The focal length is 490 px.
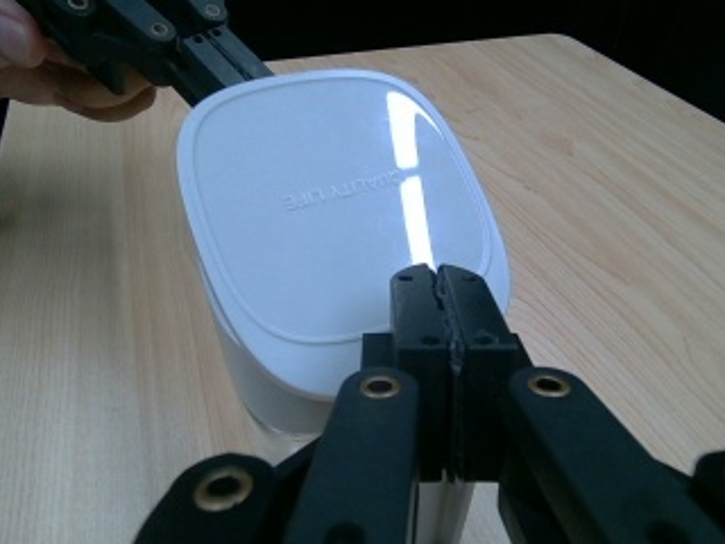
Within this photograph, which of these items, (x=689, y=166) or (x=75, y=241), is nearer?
(x=75, y=241)

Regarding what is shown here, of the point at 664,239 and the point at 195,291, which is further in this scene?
the point at 664,239

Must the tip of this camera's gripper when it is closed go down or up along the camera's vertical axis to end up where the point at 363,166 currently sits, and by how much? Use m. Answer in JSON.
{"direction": "up", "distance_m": 0.038}

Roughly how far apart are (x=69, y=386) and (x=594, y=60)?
58.4 cm

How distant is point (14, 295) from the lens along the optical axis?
0.278 m

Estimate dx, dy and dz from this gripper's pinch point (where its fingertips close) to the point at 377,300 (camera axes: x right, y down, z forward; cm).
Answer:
(-1.2, 0.1, 1.0)

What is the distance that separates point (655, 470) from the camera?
2.06 inches

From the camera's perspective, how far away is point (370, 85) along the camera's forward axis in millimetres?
164

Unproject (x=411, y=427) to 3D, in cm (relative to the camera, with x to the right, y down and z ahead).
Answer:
(0.6, 2.0, 6.3)

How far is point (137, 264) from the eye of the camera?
0.297 m

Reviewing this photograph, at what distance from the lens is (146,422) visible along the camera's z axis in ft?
0.737

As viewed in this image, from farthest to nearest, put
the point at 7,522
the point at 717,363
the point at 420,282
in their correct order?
the point at 717,363 > the point at 7,522 > the point at 420,282

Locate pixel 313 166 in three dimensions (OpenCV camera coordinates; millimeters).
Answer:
(-14, -31, 144)

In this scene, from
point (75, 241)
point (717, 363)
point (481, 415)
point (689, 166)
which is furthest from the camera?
point (689, 166)

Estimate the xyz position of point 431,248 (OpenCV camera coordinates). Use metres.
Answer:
(0.019, -0.007, 0.136)

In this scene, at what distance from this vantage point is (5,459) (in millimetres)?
213

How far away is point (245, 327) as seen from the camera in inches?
4.28

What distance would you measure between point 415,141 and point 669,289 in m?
0.218

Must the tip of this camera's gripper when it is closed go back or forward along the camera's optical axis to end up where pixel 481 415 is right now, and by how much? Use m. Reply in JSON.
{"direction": "back", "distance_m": 0.034}

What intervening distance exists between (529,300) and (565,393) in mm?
222

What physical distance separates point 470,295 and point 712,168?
0.401 metres

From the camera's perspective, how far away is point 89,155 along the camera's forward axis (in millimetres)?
378

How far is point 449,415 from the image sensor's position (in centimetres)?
8.1

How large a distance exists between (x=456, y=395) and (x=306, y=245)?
0.204 ft

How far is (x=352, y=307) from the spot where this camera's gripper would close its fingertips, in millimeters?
19

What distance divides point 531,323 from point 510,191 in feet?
0.410
